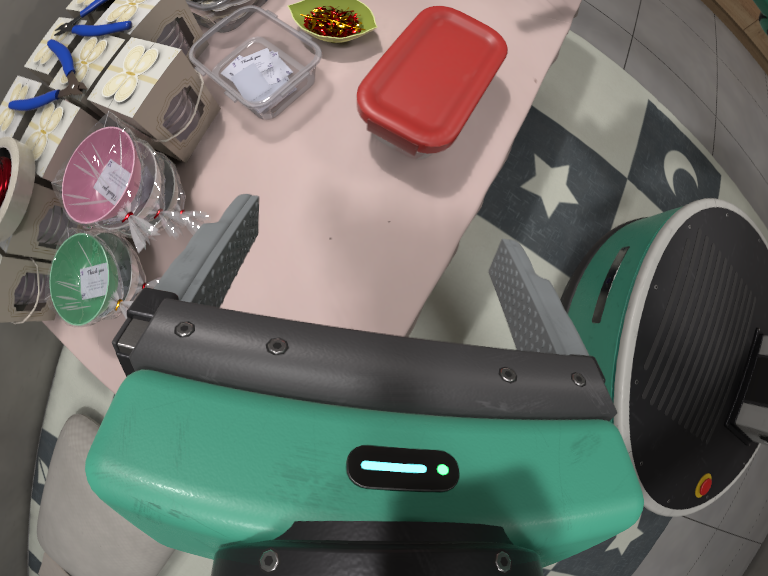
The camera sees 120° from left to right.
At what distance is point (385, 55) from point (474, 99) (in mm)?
90

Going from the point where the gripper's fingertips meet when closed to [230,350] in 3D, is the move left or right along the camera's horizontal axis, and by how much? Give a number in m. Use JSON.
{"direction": "left", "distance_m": 0.029}

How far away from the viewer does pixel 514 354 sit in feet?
0.273

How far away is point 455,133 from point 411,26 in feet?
0.414

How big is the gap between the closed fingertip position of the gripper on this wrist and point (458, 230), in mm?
207

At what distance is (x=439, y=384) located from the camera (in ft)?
0.236

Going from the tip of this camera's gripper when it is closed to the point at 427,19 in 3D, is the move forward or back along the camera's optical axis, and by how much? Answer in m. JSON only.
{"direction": "forward", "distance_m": 0.129}

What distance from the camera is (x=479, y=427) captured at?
0.065 metres

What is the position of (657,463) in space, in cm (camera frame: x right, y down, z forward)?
(41.6, 26.7, 40.3)

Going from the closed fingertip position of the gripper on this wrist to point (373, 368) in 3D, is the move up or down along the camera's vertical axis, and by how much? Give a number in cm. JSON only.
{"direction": "down", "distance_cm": 4.1}

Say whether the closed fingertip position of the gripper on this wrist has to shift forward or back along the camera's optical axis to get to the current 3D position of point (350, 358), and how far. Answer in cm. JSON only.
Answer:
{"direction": "back", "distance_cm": 9.0}

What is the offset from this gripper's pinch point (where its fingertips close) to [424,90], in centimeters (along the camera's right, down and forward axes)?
(3.7, -15.1, 12.8)

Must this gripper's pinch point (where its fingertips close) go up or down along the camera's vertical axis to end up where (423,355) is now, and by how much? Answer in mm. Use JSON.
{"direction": "down", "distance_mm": 39}

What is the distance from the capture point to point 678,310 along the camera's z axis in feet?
1.355

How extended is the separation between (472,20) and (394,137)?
164mm

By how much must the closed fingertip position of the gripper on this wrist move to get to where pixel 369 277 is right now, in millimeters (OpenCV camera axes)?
(-12, 14, 182)

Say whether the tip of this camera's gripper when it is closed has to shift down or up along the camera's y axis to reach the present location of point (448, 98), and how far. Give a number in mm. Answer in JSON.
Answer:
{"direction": "up", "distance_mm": 144}

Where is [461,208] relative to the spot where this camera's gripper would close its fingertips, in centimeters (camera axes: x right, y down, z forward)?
(7.9, -5.5, 19.1)

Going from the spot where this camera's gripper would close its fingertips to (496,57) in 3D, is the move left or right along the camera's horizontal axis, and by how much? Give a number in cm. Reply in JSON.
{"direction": "right", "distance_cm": 11.0}

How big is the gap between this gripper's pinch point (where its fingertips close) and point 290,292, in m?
0.199
